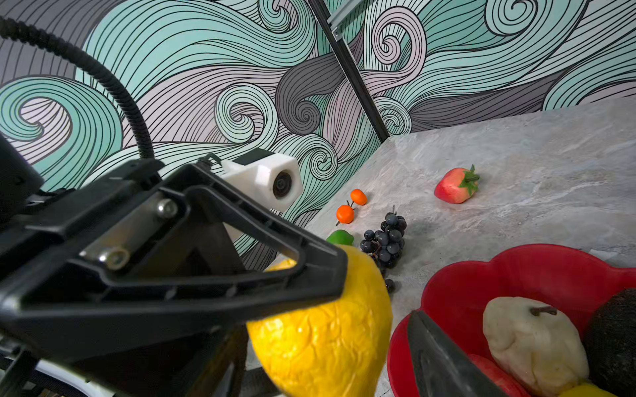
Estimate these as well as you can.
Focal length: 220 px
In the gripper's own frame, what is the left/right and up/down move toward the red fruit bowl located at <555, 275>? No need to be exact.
23 cm right, 8 cm down
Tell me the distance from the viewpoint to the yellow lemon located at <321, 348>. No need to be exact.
6 cm
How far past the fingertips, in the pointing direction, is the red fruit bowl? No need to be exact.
10 cm
